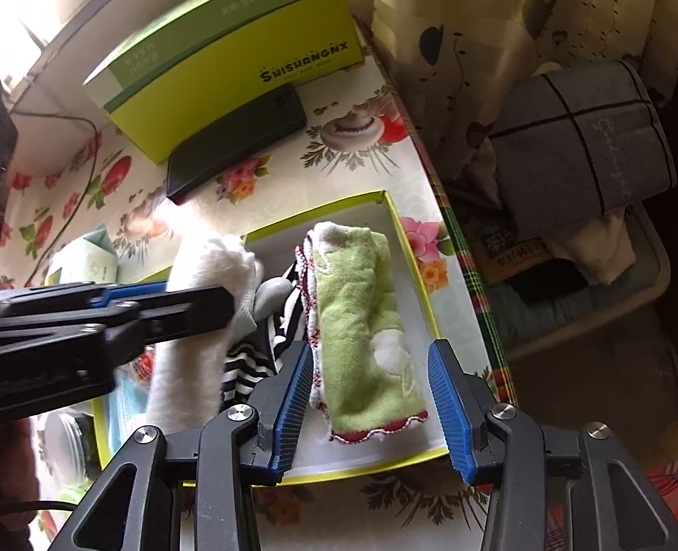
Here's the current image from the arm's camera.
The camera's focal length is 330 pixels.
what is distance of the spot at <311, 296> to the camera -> About 174 mm from the camera.
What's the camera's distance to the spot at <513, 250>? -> The depth is 461 mm.
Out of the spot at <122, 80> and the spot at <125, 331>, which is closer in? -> The spot at <125, 331> is nearer the lens.
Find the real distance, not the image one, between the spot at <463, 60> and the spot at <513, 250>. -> Roughly 299 mm in a straight line.
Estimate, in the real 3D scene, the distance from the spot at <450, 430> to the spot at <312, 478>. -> Best guess: 103 mm.
